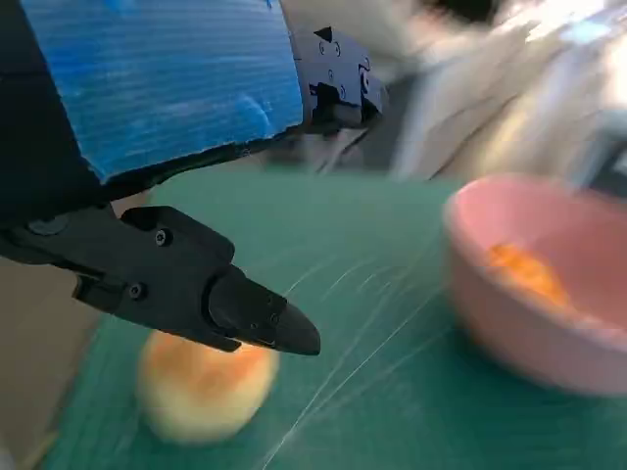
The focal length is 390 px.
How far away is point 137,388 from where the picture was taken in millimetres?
233

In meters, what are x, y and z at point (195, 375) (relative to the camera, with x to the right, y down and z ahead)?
(-0.059, 0.070, 0.192)

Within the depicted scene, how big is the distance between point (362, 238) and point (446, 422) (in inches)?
7.69

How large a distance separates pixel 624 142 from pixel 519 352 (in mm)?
909

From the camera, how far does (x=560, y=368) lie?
222mm

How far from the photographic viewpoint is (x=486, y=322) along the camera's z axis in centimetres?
24.4

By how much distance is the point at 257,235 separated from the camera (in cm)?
37.3

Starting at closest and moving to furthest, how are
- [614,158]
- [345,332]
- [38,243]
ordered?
1. [38,243]
2. [345,332]
3. [614,158]

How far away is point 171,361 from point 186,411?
1.00 inches

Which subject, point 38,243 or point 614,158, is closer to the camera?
point 38,243

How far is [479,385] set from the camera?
0.28m

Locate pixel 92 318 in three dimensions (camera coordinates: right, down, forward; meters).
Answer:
(-0.154, 0.057, 0.267)

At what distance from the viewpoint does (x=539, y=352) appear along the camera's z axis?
0.732 feet

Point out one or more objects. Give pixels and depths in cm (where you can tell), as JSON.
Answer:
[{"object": "pale bun", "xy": [203, 384], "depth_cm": 19.2}, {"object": "bowl", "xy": [534, 284]}]

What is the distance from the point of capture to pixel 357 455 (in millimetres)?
223

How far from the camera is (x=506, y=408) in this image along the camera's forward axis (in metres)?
0.26

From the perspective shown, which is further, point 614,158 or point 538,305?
point 614,158

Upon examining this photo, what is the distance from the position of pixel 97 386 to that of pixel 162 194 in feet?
0.72
